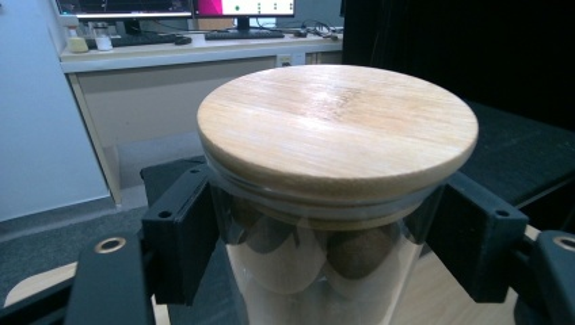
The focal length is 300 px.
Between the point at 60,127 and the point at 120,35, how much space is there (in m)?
0.54

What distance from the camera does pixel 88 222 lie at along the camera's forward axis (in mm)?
1379

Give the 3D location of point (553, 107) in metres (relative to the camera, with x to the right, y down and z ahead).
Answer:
(0.925, -0.192, 1.015)

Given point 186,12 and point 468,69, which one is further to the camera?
point 186,12

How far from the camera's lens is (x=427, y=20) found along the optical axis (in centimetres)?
137.5

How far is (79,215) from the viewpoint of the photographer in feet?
4.64

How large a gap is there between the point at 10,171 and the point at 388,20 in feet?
5.83

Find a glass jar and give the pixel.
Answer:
[319,270]

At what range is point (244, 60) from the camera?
4.891ft

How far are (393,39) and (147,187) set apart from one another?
1.48 metres

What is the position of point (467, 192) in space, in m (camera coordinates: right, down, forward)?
(0.047, 0.008, 0.077)

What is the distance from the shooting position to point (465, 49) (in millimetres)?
1272

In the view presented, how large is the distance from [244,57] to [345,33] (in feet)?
1.72

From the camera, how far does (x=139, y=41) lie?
1.36 meters

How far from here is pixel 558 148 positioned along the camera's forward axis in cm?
33.1

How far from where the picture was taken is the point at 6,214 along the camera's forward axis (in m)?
1.29

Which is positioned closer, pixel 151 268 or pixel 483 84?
pixel 151 268

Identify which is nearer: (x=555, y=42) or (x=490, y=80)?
(x=555, y=42)
